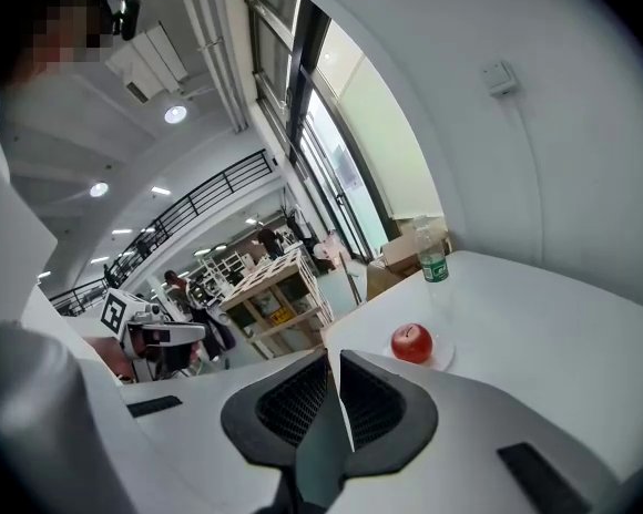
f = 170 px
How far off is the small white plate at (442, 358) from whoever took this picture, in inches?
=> Roughly 9.3 in from the viewpoint.
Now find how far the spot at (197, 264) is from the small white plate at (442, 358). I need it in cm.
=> roughly 598.7 cm
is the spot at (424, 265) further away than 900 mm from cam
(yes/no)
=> No
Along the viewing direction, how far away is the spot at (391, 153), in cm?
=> Approximately 108.2 cm.
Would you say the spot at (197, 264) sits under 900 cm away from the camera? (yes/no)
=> Yes
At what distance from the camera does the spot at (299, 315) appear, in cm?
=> It's roughly 102.1 cm from the lens.
